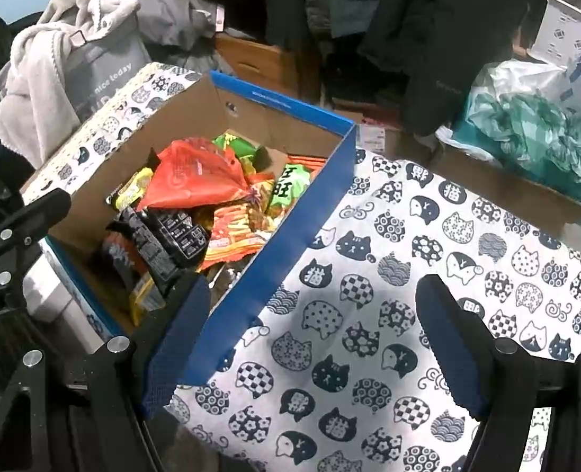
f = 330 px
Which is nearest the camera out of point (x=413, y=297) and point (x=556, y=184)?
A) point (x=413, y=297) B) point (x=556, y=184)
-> A
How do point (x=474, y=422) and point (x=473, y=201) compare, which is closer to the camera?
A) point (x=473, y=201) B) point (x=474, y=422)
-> B
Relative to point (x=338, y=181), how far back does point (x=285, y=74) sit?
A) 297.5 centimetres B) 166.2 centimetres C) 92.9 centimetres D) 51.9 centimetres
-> D
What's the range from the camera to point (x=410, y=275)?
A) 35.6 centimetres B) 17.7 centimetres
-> A
